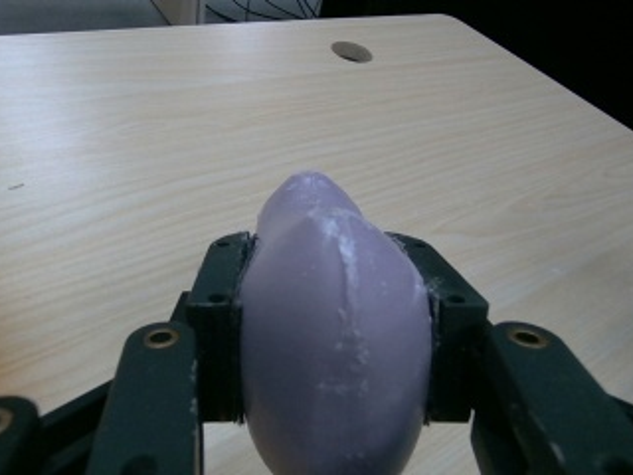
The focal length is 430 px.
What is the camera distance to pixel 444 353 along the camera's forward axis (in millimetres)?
76

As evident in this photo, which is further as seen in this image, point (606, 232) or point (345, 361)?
point (606, 232)

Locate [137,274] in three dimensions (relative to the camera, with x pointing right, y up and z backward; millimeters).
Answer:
(-103, -21, -240)

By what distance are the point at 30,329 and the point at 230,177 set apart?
165 mm

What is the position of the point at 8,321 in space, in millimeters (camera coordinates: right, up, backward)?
(-154, -42, -202)

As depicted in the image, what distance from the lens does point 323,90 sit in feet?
1.444

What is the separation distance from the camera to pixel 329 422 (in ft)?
0.210

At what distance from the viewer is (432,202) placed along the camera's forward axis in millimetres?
357

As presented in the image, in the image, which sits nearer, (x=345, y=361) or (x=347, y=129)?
(x=345, y=361)

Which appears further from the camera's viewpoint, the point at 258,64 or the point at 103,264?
the point at 258,64

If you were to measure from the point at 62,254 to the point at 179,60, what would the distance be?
25.4cm

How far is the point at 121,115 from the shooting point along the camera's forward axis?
0.333 meters

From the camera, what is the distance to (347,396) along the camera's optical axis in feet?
0.208

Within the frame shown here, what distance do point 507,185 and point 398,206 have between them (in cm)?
12.8

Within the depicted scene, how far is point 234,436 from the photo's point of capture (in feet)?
0.647

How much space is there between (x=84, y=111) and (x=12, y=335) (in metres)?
0.197

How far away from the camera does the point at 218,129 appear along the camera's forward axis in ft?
1.152
